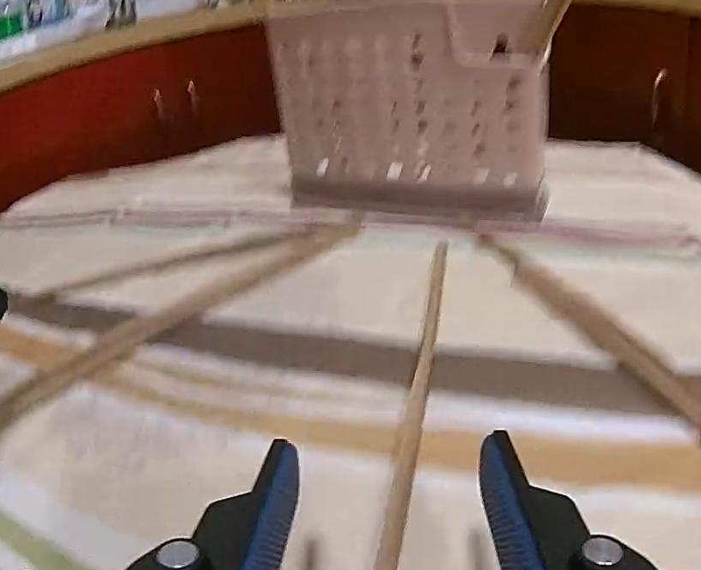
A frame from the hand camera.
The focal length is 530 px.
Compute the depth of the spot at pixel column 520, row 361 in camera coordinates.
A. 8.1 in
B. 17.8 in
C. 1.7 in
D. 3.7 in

A

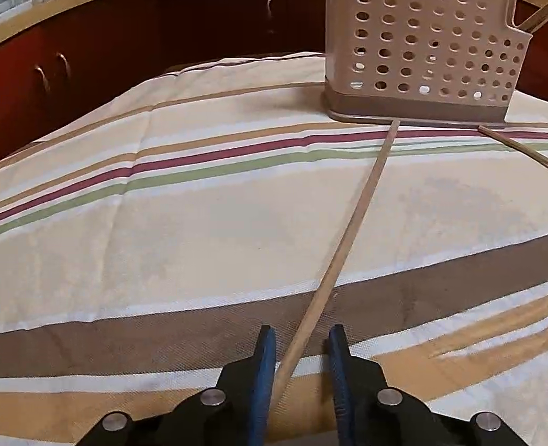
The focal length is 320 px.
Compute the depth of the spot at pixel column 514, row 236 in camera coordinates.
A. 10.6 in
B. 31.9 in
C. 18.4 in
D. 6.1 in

D

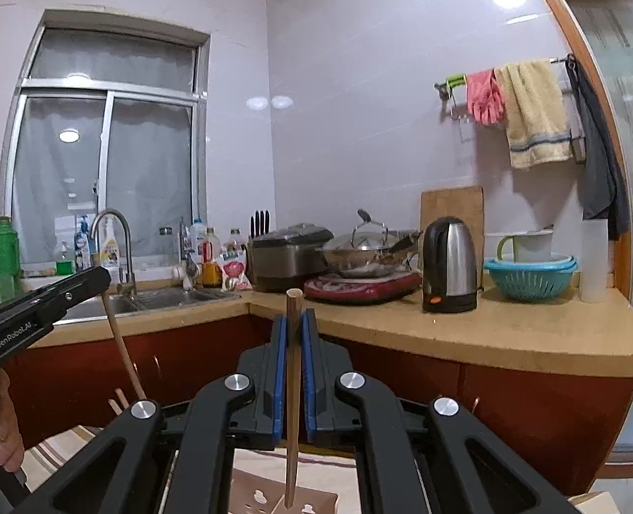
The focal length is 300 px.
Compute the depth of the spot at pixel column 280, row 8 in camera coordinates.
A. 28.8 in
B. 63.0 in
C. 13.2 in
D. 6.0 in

B

